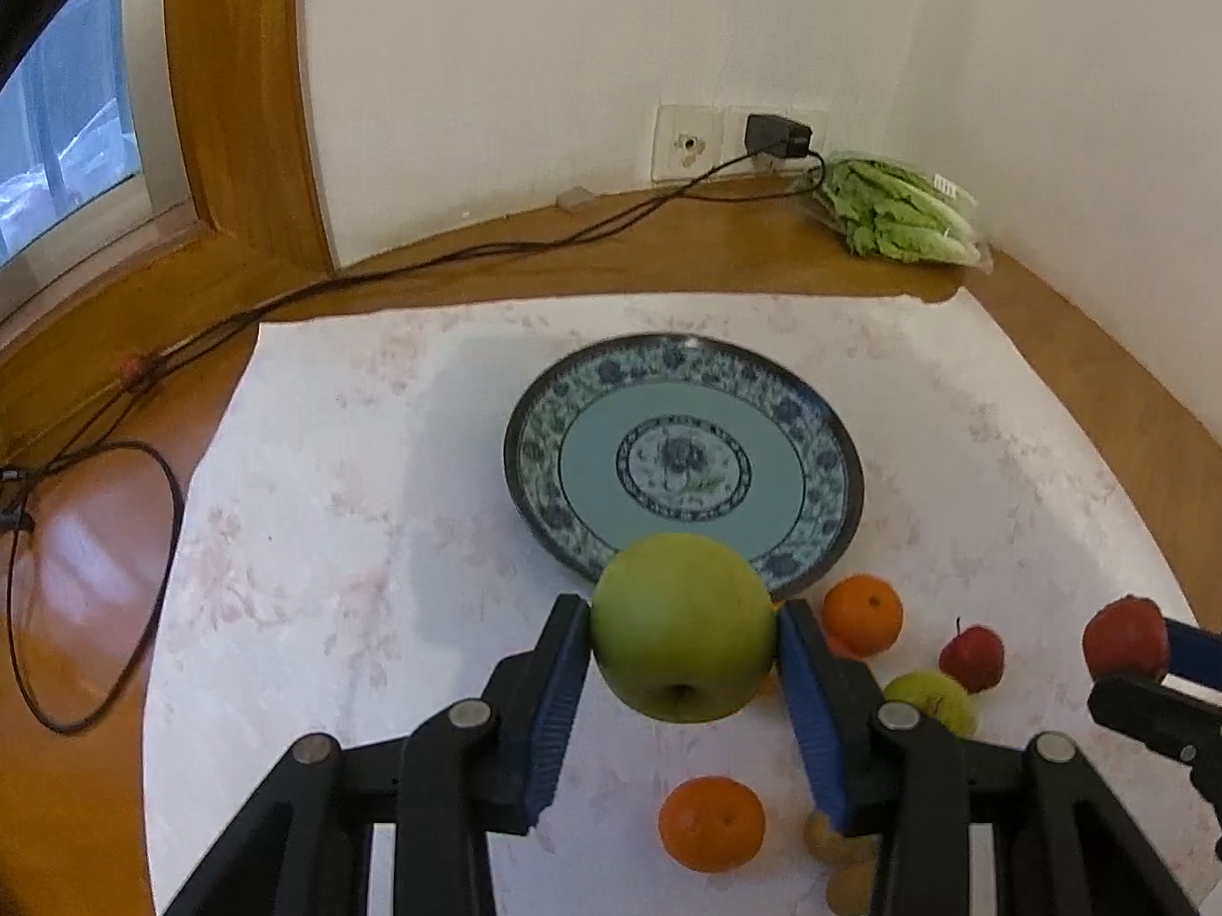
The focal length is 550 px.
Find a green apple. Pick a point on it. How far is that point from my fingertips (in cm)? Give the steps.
Where the fingertips would meet: pixel (677, 613), depth ~ 13.1 cm
Green apple: pixel (683, 619), depth ~ 10.6 cm
Forward = object depth - fingertip depth = 10.6 - 13.1 = -2.5 cm
Right of the fingertips ~ 0.1 cm
Down from the fingertips ~ -0.5 cm
Distance = sqrt(forward**2 + right**2 + down**2) = sqrt((-2.5)**2 + 0.1**2 + (-0.5)**2) = 2.6 cm
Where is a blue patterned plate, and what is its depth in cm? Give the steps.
Pixel: (644, 435)
Opposite edges: (504, 446), (862, 477)
Apparent span = sqrt((862 - 504)**2 + (477 - 446)**2) = 359 px
Real span ~ 17.6 cm
Depth = focal length * real span / apparent span = 550 * 17.6 / 359 = 27.0 cm
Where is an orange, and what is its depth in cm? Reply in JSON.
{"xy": [712, 819], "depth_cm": 14.5}
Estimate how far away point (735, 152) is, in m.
0.542
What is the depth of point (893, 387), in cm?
34.6
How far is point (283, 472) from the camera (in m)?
0.234
